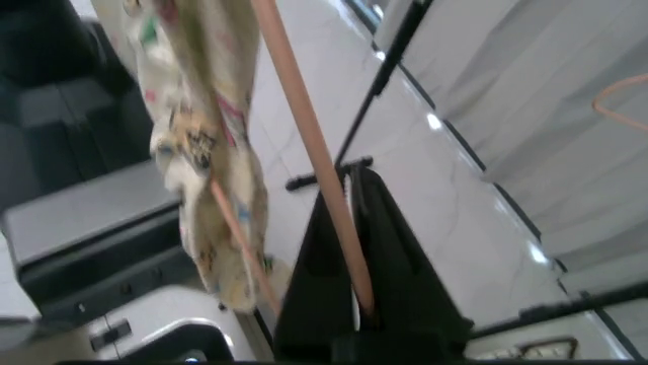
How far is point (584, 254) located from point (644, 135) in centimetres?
49.1

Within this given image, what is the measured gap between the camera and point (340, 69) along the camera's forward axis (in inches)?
67.03

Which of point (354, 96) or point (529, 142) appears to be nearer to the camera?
point (529, 142)

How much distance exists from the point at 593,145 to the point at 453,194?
0.53 metres

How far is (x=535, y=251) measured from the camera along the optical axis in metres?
1.42

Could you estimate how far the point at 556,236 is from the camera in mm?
1368

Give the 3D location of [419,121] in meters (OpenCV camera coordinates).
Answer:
(0.499, -0.314, 1.655)

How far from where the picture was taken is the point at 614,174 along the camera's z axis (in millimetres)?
1174

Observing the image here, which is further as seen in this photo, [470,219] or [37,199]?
[470,219]

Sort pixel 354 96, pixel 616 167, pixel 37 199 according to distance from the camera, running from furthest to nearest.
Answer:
pixel 354 96 → pixel 616 167 → pixel 37 199

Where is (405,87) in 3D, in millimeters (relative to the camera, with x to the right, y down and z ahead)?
(456, -515, 1763)

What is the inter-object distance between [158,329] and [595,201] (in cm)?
154.9

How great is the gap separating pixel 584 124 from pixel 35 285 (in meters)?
1.55

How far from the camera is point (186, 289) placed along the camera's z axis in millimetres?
279

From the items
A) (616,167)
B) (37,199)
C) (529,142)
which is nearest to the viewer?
(37,199)

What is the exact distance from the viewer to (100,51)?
0.34m

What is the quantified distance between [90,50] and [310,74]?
1368mm

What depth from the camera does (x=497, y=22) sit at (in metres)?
1.31

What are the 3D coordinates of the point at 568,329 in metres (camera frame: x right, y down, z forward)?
(0.973, 0.572, 1.267)

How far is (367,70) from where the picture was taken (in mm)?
1752

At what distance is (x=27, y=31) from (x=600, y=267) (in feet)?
5.43

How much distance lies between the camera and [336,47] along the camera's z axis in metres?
1.79

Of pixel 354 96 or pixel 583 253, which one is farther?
pixel 354 96
